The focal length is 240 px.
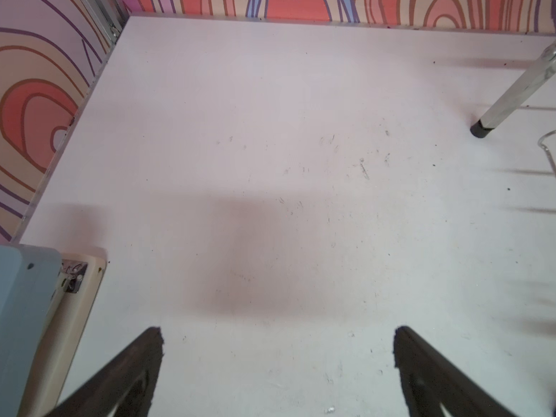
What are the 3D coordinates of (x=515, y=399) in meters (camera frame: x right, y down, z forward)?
(0.164, 0.123, 0.166)

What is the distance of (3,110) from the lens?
243 mm

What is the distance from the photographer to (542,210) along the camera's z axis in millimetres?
217

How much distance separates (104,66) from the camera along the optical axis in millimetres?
293

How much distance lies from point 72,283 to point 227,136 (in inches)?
6.96

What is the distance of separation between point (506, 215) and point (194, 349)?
11.30 inches

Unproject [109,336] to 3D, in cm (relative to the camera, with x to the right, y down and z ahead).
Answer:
(-12.9, 9.1, 18.4)

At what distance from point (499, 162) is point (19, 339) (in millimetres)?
404

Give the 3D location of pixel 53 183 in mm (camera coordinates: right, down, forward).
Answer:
(-219, -22, 233)

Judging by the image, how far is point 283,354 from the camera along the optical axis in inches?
7.02

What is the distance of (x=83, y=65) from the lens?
1.069 feet

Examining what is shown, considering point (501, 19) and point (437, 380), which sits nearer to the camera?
point (437, 380)

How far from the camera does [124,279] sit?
0.20 metres

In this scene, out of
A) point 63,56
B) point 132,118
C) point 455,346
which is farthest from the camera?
point 63,56

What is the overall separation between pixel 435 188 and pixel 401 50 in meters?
0.18

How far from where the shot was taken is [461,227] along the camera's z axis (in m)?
0.21

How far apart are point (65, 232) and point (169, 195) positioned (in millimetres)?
94

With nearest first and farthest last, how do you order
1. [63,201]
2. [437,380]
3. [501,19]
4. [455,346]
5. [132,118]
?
1. [437,380]
2. [455,346]
3. [63,201]
4. [132,118]
5. [501,19]

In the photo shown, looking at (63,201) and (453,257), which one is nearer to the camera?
(453,257)

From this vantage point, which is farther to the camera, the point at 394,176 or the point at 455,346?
the point at 394,176

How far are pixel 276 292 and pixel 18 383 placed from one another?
0.17 meters

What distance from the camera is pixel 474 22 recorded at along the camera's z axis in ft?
1.10

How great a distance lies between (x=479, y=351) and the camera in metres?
0.18
